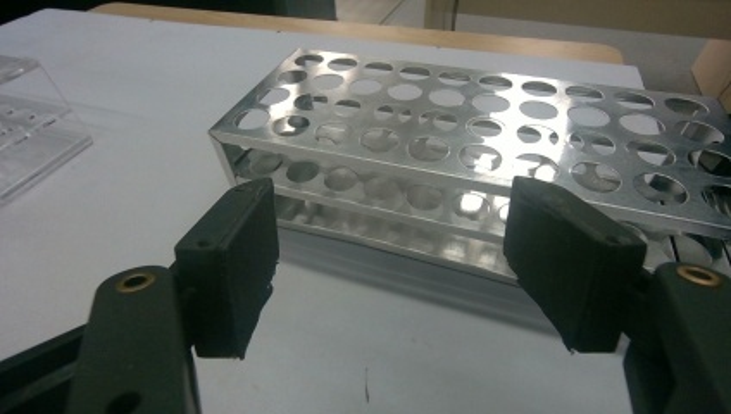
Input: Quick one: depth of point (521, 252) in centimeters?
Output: approx. 9.5 centimeters
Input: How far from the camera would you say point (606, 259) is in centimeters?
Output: approx. 6.9 centimeters
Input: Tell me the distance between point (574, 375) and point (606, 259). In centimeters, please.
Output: approx. 12.8 centimeters
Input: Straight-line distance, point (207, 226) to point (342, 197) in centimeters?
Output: approx. 11.4 centimeters
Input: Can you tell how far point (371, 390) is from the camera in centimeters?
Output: approx. 16.7 centimeters
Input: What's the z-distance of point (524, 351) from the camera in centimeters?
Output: approx. 17.6 centimeters
